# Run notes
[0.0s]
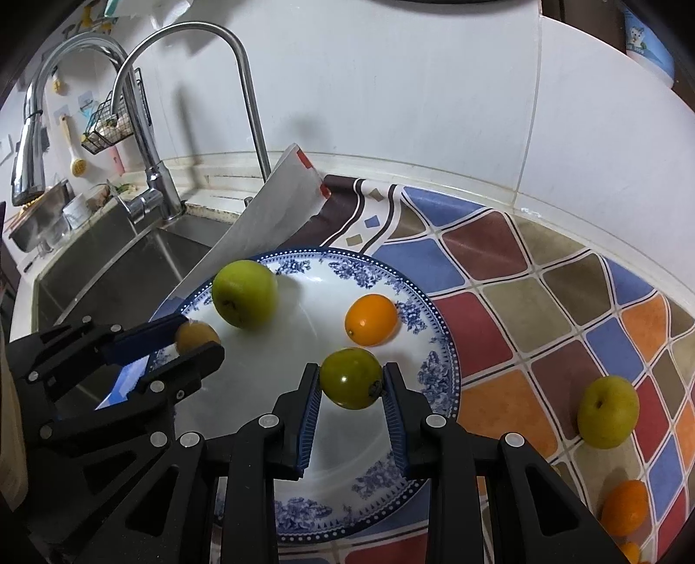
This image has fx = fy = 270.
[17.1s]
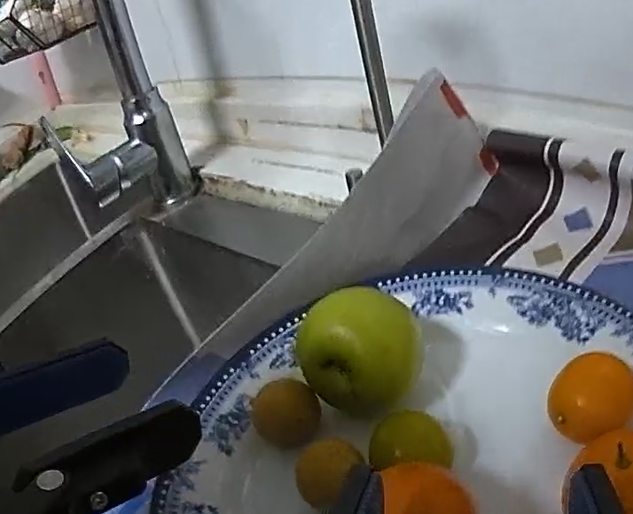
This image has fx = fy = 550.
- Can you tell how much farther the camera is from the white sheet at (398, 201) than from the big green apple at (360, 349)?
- 8.2 cm
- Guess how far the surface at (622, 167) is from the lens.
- 24.9 cm
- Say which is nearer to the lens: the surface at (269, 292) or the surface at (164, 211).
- The surface at (269, 292)
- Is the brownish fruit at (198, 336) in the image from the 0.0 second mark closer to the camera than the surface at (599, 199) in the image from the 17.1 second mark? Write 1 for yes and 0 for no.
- 1
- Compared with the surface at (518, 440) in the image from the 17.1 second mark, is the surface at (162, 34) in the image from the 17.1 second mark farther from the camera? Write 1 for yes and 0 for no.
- 1
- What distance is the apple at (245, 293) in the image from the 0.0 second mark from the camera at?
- 16.6 cm
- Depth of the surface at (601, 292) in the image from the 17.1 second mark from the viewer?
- 23.3 cm
